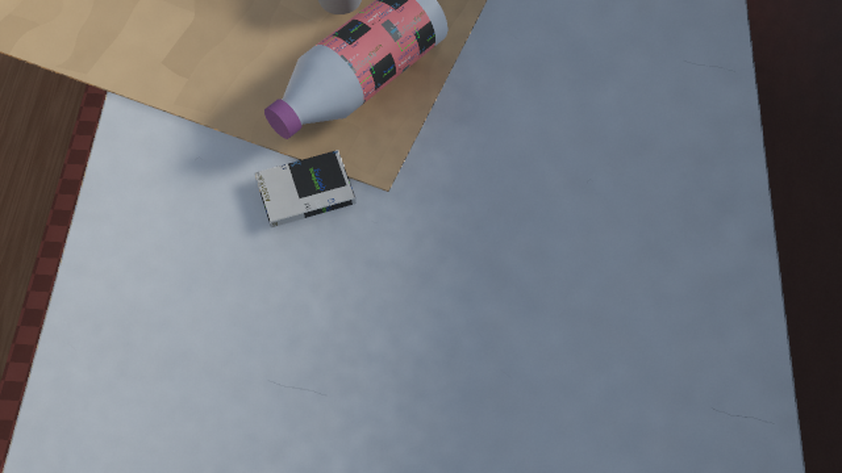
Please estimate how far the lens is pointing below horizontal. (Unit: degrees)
60 deg.
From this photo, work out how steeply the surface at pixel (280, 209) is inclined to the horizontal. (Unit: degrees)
0 deg.
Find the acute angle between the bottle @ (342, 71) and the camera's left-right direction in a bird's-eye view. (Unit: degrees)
46 deg.
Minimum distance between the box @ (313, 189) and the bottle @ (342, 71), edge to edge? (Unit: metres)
0.02 metres.
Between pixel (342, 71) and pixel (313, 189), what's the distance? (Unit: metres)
0.10 metres.
